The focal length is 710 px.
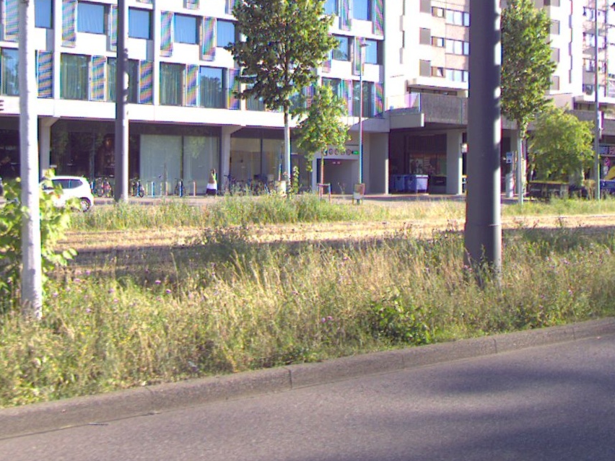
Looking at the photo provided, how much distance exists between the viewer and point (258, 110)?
43.4 metres

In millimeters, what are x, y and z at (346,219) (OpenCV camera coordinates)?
(889, -262, 16970)

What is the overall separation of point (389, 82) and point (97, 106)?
96.2ft

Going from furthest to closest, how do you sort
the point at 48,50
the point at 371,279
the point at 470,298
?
the point at 48,50 → the point at 470,298 → the point at 371,279

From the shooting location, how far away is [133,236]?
40.4ft

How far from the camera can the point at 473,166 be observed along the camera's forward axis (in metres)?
7.94

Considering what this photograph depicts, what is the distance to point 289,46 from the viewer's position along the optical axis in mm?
19148

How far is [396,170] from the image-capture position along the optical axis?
53.3 m

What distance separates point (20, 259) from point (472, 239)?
4750 millimetres

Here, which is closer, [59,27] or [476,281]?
[476,281]

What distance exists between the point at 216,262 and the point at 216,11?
3556cm

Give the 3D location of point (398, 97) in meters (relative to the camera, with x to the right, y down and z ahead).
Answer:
(7.35, -10.56, 58.71)

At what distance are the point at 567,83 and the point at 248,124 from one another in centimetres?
4442

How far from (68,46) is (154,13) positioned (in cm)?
551

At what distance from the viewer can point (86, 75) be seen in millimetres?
37008

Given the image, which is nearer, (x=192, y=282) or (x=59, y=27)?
(x=192, y=282)

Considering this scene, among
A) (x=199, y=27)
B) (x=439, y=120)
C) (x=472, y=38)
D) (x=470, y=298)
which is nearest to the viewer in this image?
(x=470, y=298)

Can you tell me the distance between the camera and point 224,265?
7.92 meters

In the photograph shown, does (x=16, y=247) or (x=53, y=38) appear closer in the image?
(x=16, y=247)

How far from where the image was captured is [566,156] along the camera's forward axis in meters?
50.8

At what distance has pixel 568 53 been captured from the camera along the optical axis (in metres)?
76.7

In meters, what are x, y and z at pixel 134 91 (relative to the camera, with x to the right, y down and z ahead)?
(-9.73, -7.48, 38.74)

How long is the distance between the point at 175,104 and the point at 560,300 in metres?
35.0
